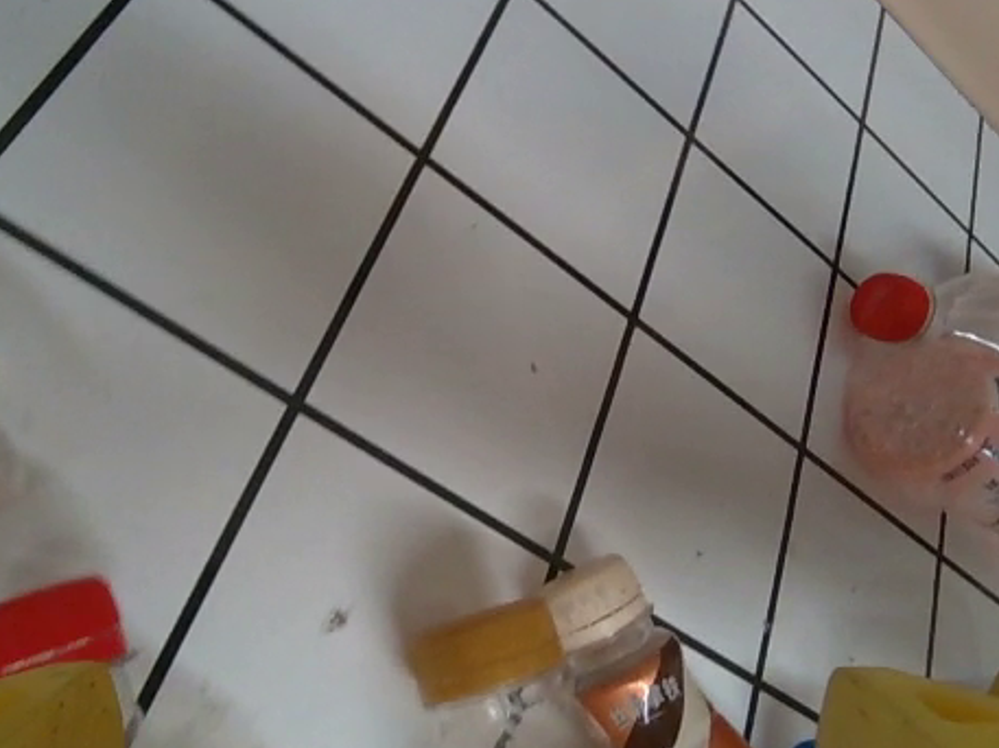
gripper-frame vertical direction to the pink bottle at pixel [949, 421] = down
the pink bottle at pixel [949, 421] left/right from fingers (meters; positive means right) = 0.19
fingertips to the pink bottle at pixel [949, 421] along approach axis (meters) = 0.23
